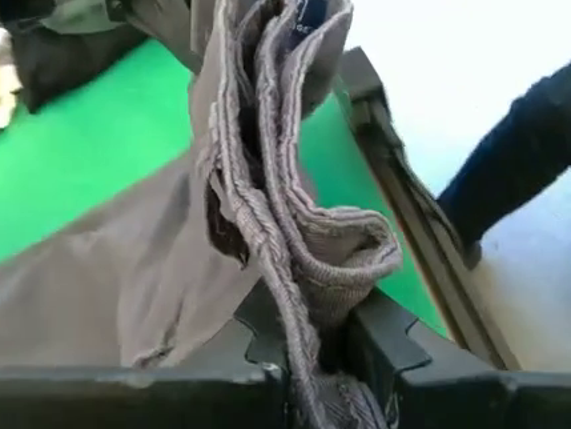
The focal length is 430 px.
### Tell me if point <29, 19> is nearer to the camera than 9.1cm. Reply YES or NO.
NO

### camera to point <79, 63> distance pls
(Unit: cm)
48.5cm

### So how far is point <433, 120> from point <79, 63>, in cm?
95.2cm

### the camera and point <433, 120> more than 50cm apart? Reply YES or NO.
YES

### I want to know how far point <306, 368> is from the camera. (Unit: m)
0.072m

